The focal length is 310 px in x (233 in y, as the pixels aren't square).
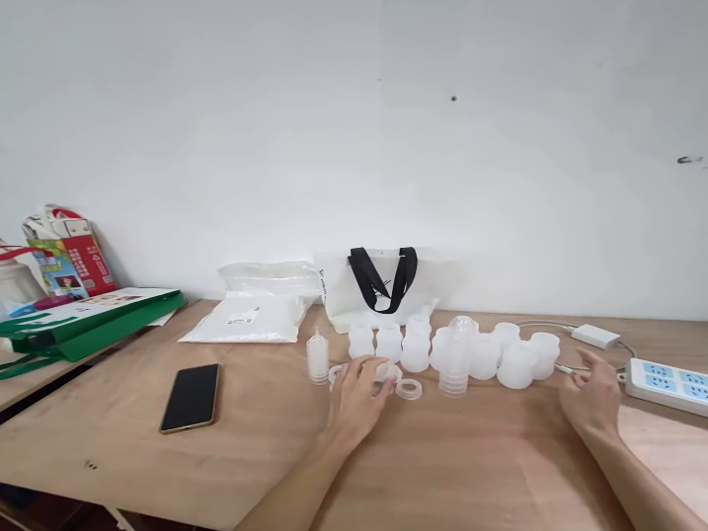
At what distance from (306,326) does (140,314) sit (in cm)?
45.1

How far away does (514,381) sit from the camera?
1.688 feet

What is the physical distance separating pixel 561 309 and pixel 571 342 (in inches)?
5.02

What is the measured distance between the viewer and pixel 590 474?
0.372 meters

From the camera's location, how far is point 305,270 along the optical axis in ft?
2.670

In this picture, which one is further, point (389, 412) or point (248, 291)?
point (248, 291)

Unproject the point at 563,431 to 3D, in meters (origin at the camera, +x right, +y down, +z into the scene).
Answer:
(0.289, 0.306, 0.428)

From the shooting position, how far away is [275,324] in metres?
0.674

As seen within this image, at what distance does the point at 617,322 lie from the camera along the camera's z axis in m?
0.738

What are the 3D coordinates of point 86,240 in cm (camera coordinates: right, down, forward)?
(-74.4, -8.8, 84.7)

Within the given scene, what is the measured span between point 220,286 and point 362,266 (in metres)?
0.509

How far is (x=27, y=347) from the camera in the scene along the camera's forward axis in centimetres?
67.0

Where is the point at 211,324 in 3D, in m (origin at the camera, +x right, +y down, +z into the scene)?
(-0.343, 0.189, 0.728)

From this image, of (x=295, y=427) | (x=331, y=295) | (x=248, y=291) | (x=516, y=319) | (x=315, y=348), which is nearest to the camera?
(x=295, y=427)

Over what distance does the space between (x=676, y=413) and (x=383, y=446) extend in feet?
1.409

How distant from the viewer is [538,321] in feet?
2.383

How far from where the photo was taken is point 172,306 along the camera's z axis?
88.5 cm

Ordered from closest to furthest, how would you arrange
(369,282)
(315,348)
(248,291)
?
1. (315,348)
2. (369,282)
3. (248,291)

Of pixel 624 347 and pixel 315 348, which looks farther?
pixel 624 347

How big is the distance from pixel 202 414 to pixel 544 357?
56.5 centimetres

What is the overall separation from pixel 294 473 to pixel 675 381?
0.598 meters

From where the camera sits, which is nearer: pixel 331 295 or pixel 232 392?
pixel 232 392

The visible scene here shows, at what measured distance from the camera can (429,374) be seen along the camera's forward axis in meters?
0.554
